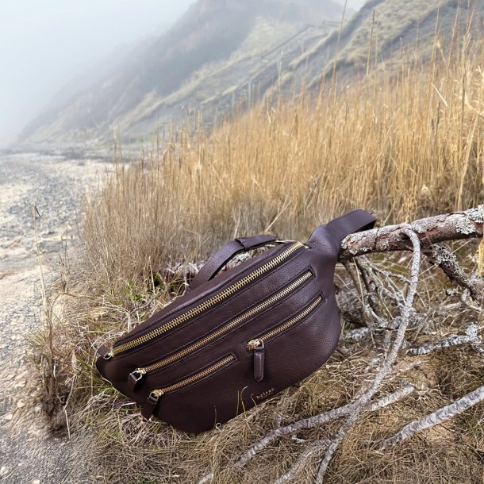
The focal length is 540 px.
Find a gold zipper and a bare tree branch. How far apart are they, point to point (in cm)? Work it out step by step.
Gold zipper: pixel (206, 302), depth ≈ 69.0 cm
Bare tree branch: pixel (387, 359), depth ≈ 64.9 cm
Gap in the image plane ≈ 22.8 cm
Depth gap = 69.0 − 64.9 = 4.1 cm
Total distance = √(gap in the image plane² + depth gap²) = √(22.8² + 4.1²) = 23.2 cm
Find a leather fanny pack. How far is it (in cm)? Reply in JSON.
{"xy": [236, 332], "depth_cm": 69.9}
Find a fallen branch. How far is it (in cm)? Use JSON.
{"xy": [319, 422], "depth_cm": 71.1}
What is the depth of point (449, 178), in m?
1.147
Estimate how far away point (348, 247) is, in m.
0.777
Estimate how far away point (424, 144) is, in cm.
115.9
